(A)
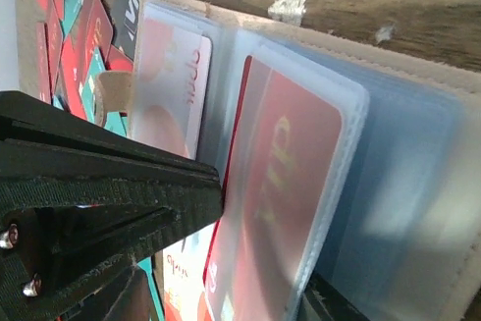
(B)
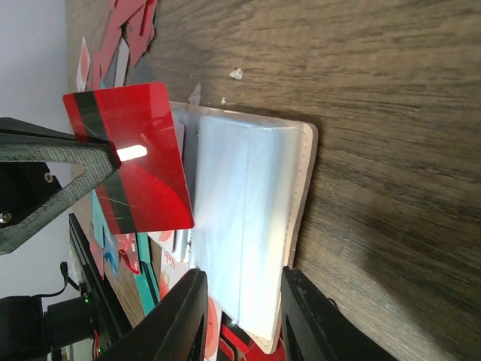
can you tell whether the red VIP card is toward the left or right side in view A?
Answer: left
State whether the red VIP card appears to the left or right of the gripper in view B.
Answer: left
